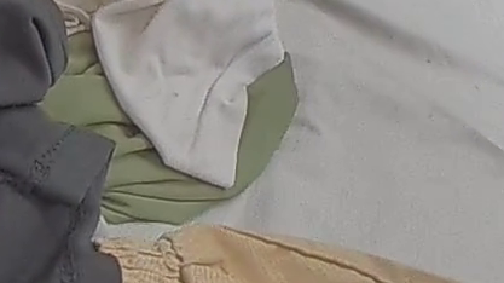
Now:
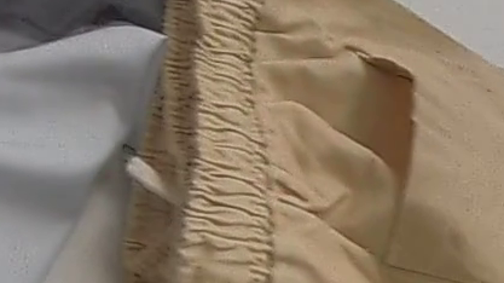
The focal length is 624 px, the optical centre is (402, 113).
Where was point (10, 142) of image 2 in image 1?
out of view
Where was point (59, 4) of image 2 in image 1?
out of view
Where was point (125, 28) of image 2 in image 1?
out of view
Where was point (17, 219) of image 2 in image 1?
out of view
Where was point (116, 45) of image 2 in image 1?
out of view
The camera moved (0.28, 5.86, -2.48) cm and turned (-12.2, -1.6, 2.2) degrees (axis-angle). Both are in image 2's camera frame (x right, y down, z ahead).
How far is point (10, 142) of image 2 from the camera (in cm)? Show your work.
In image 1: out of view, so can't triangulate
Depth by eye ≈ 17.4 cm
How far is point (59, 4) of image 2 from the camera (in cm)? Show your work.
In image 1: out of view, so can't triangulate
Depth by eye ≈ 20.2 cm
